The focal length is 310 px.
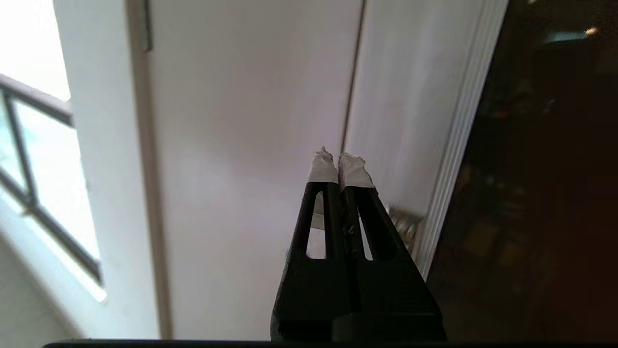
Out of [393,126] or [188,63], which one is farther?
[188,63]

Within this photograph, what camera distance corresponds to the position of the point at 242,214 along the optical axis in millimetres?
631

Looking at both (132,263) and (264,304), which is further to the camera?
(132,263)

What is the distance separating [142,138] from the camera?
0.76 m

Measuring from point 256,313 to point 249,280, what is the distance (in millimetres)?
79

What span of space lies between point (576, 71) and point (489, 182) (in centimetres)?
13.8

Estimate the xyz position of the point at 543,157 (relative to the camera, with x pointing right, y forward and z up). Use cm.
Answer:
(25.4, 33.5, 1.9)

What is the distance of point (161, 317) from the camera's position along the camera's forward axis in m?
0.96

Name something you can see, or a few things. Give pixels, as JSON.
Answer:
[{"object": "dark glass", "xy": [546, 169]}, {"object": "railing", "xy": [20, 148]}]

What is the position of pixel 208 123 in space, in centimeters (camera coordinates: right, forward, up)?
(-20.4, 62.6, 10.4)

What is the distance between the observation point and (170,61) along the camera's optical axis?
650 millimetres

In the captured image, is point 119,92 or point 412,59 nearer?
point 412,59

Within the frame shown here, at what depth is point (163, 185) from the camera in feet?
2.55

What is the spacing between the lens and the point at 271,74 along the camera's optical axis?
511mm

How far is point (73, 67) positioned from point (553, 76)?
109.6cm

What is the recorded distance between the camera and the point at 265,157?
558 millimetres

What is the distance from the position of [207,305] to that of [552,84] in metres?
0.81

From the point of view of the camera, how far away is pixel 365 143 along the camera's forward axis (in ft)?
1.41
